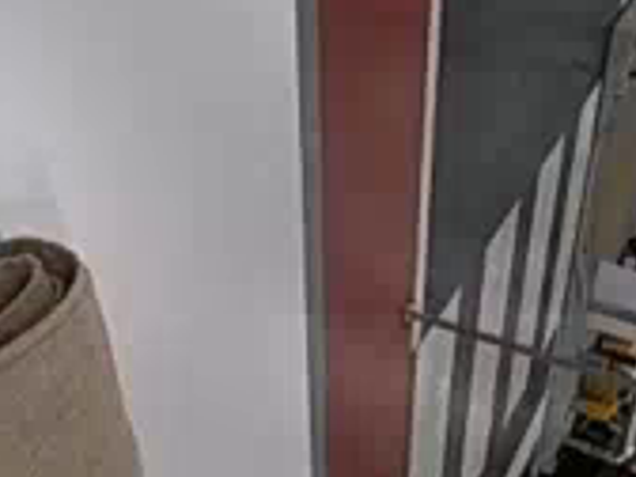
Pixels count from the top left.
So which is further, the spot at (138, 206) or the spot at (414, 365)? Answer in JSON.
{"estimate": "spot at (414, 365)"}
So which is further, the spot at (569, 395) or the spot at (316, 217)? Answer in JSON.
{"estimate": "spot at (569, 395)"}
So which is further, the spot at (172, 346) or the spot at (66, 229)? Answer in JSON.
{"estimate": "spot at (172, 346)"}
